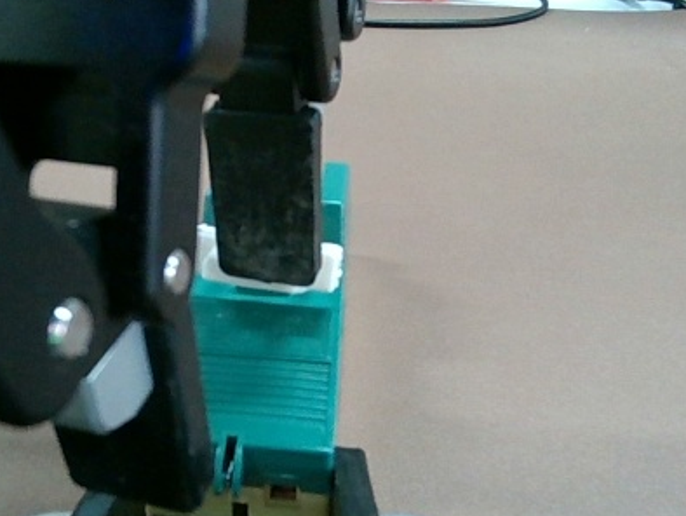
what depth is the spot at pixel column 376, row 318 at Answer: 22.6 centimeters.
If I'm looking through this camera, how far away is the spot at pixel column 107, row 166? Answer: 8.8 centimeters, roughly.
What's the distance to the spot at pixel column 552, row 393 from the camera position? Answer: I'd say 20.2 centimeters.
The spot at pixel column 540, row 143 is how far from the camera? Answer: It's 35.0 centimeters away.
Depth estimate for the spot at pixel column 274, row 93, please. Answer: Close to 13.9 centimeters.
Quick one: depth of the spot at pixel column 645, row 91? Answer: The spot at pixel column 645, row 91 sits about 42.2 centimeters away.
